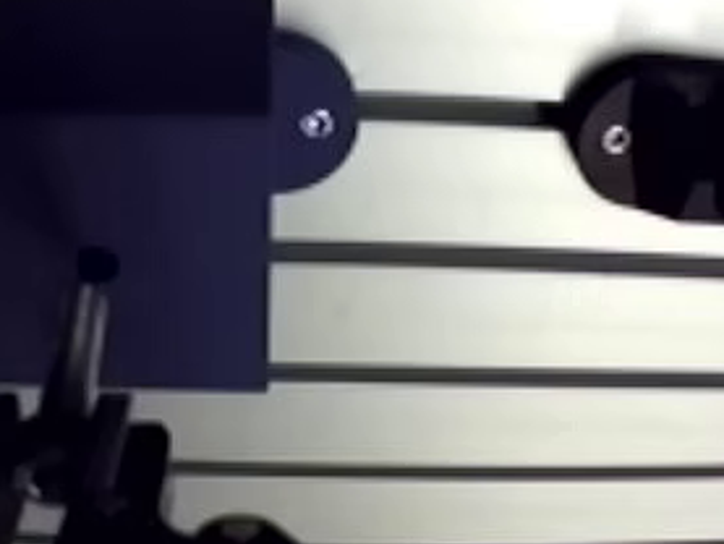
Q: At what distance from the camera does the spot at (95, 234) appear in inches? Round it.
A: 8 inches
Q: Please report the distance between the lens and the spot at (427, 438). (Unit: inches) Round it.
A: 14 inches
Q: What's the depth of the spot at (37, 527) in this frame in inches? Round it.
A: 15 inches
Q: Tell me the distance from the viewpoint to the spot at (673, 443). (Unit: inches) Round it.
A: 14 inches
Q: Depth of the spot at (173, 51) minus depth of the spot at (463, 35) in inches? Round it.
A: -2 inches
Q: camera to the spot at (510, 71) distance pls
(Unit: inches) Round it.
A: 10 inches
